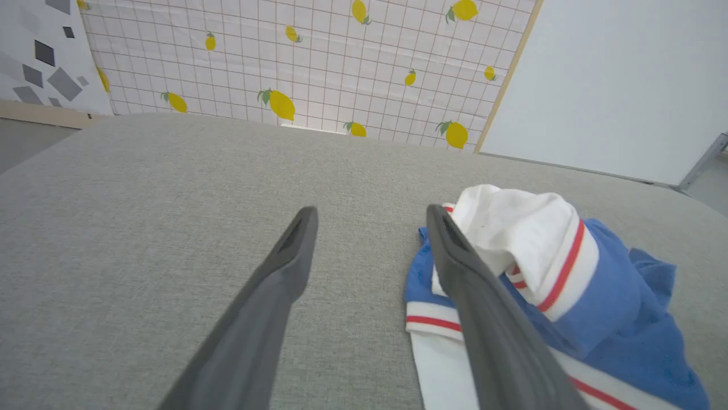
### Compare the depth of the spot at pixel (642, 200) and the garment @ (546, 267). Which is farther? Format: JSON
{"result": "spot at pixel (642, 200)"}

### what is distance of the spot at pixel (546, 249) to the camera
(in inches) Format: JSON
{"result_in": 6.3}

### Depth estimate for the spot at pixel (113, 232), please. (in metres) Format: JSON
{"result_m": 0.210}

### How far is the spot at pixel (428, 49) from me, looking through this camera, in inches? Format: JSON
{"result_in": 31.6}

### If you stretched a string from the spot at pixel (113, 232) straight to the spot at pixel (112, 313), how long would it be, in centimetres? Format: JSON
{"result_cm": 7.5}

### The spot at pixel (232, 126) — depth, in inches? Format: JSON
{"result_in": 15.4}

